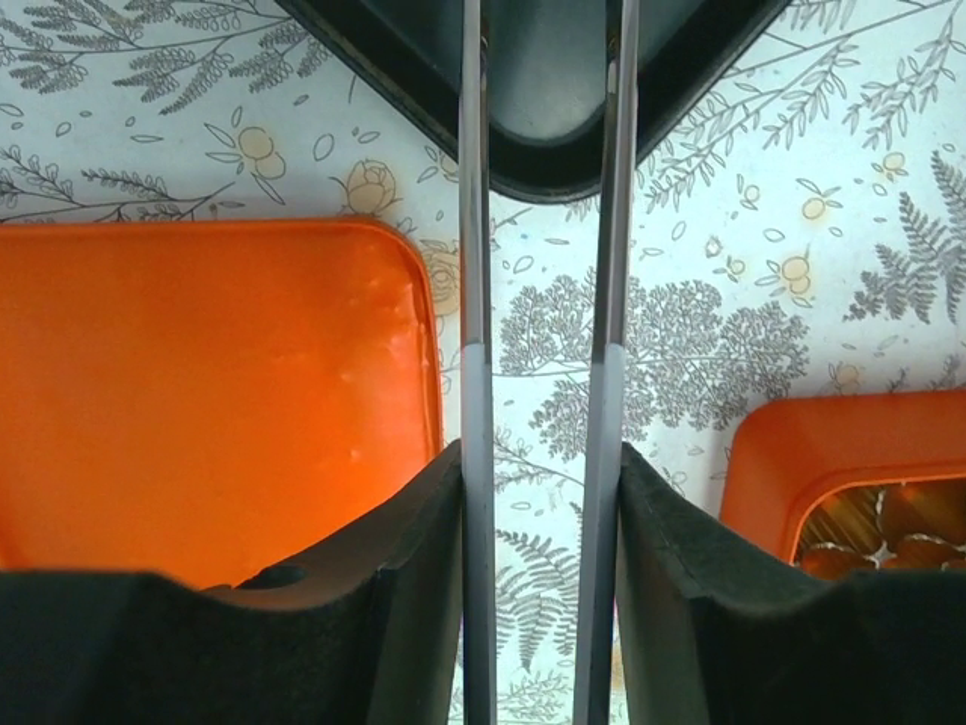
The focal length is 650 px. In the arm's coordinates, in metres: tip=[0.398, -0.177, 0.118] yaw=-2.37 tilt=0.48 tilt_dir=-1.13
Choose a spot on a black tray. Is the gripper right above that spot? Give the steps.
Black tray: pixel (391, 37)
Spot straight below the gripper: (499, 300)
Error right in the picture ≈ -0.032 m
Error up in the picture ≈ 0.089 m
Picture right, in the arm's axes = (cos(yaw), sin(yaw)) = (cos(-2.37), sin(-2.37)) = (-0.717, -0.697)
Picture up, in the arm's axes = (-sin(yaw), cos(yaw)) = (0.697, -0.717)
Move = error right × picture right + error up × picture up = -0.032 × (-0.717, -0.697) + 0.089 × (0.697, -0.717) = (0.085, -0.042) m
Goal = tip + move = (0.398, -0.177) + (0.085, -0.042) = (0.483, -0.219) m
Distance to move = √(0.085² + (-0.042)²) = 0.095 m
Lined up (within 0.02 m)? 0.095 ≥ 0.02, so no
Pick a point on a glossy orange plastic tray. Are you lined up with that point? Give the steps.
Glossy orange plastic tray: pixel (174, 373)
Spot straight below the gripper: (499, 300)
Error right in the picture ≈ -0.121 m
Error up in the picture ≈ -0.023 m
Picture right, in the arm's axes = (cos(yaw), sin(yaw)) = (cos(-2.37), sin(-2.37)) = (-0.717, -0.697)
Picture up, in the arm's axes = (-sin(yaw), cos(yaw)) = (0.697, -0.717)
Move = error right × picture right + error up × picture up = -0.121 × (-0.717, -0.697) + (-0.023) × (0.697, -0.717) = (0.071, 0.101) m
Goal = tip + move = (0.398, -0.177) + (0.071, 0.101) = (0.469, -0.076) m
Distance to move = √(0.071² + 0.101²) = 0.123 m
Lined up (within 0.02 m)? 0.123 ≥ 0.02, so no
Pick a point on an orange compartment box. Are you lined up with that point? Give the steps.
Orange compartment box: pixel (894, 449)
Spot straight below the gripper: (499, 300)
Error right in the picture ≈ 0.149 m
Error up in the picture ≈ -0.053 m
Picture right, in the arm's axes = (cos(yaw), sin(yaw)) = (cos(-2.37), sin(-2.37)) = (-0.717, -0.697)
Picture up, in the arm's axes = (-sin(yaw), cos(yaw)) = (0.697, -0.717)
Move = error right × picture right + error up × picture up = 0.149 × (-0.717, -0.697) + (-0.053) × (0.697, -0.717) = (-0.144, -0.066) m
Goal = tip + move = (0.398, -0.177) + (-0.144, -0.066) = (0.254, -0.243) m
Distance to move = √((-0.144)² + (-0.066)²) = 0.158 m
Lined up (within 0.02 m)? 0.158 ≥ 0.02, so no
